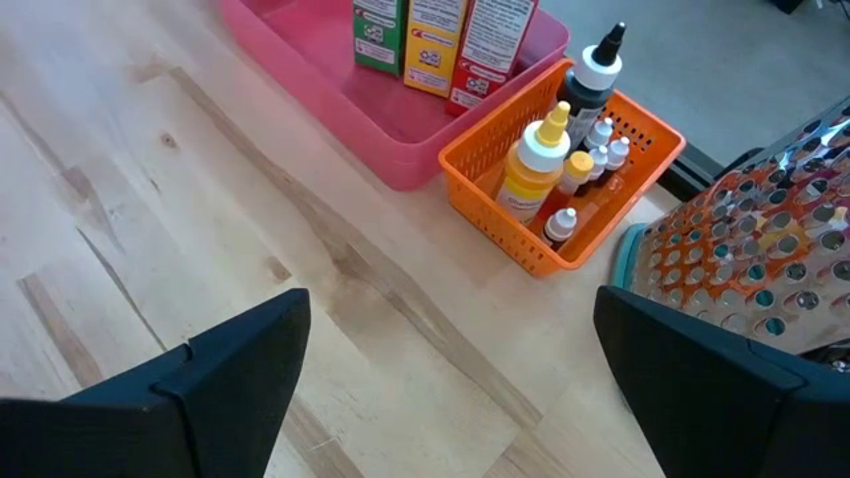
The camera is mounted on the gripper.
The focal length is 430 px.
> Lateral offset direction of the orange basket at pixel column 473, row 154 relative to the TCP: left or right?
right
> Ignoring left-right and up-down, how far ahead of the fingers along the gripper's pointing direction is the orange basket at pixel column 473, row 154 (centimetres)?
21.4
